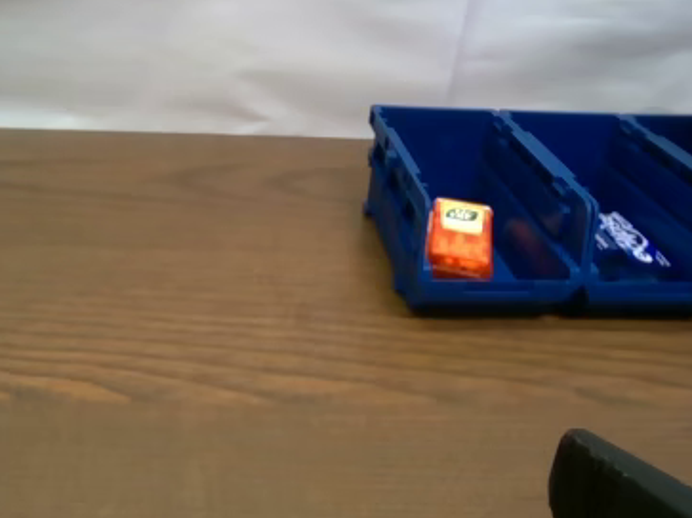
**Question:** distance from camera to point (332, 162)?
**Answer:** 0.578 m

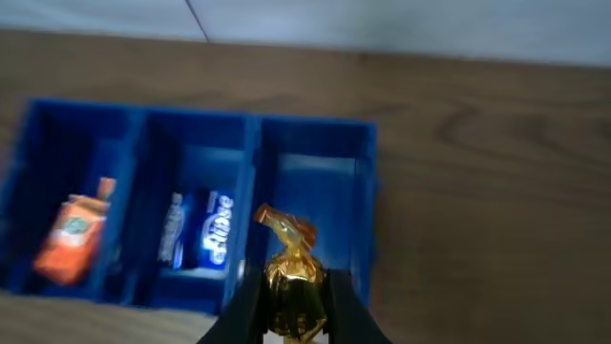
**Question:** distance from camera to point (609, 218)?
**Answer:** 0.305 m

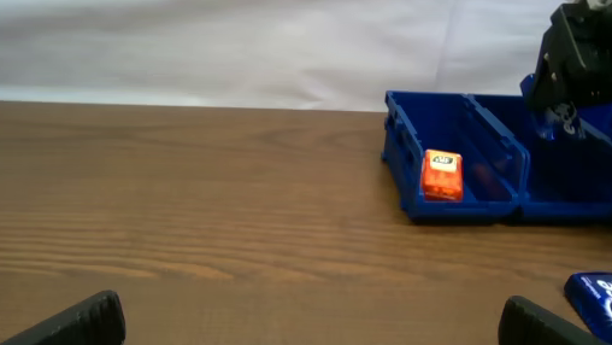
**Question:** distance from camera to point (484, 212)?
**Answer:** 0.370 m

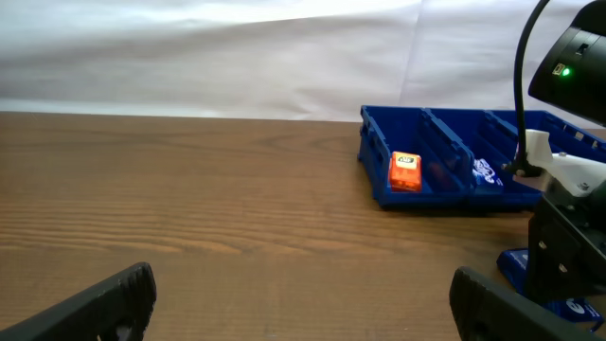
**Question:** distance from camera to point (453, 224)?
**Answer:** 0.372 m

